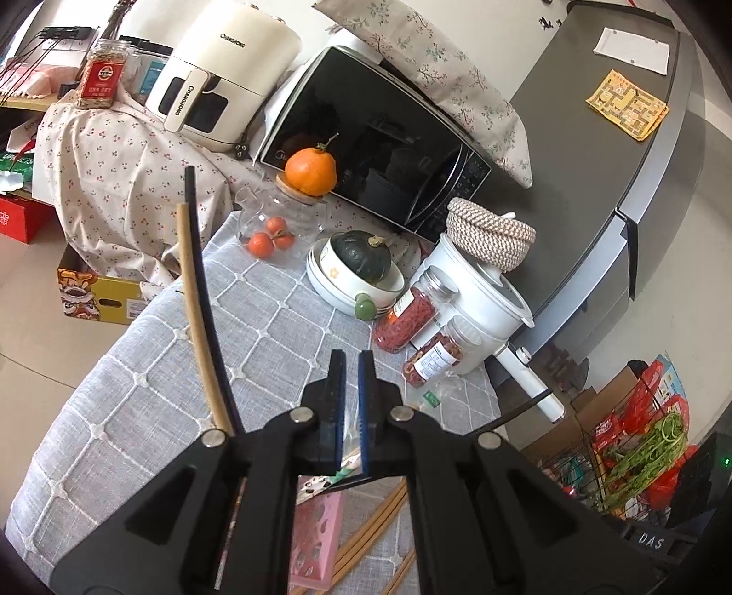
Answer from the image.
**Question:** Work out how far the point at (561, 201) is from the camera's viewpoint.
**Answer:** 0.564 m.

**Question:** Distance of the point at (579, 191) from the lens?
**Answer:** 0.522 m.

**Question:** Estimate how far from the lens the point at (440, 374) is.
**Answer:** 0.401 m.

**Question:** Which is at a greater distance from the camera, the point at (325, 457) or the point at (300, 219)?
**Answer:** The point at (300, 219).

